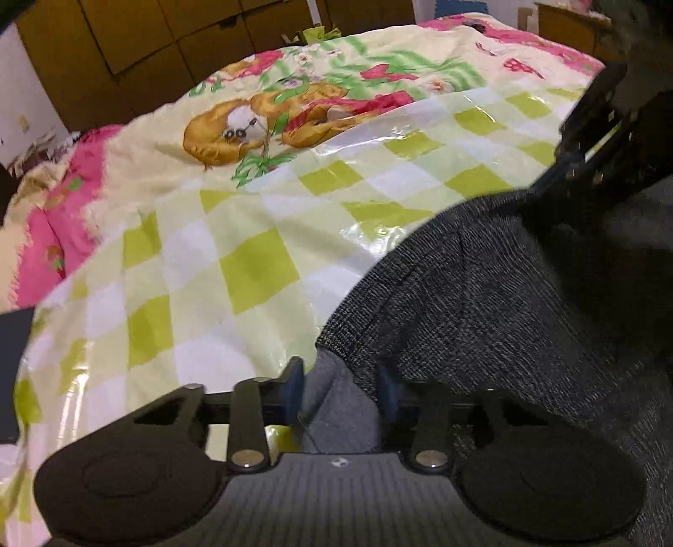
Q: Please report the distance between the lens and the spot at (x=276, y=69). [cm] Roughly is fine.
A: 58
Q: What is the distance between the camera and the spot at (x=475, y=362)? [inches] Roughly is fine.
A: 6
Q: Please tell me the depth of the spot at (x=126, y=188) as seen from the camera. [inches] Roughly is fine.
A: 16
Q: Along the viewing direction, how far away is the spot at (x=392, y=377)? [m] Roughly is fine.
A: 0.11
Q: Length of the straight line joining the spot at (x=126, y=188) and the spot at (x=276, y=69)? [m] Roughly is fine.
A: 0.43
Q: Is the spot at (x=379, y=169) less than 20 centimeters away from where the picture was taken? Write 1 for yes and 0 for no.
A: 0
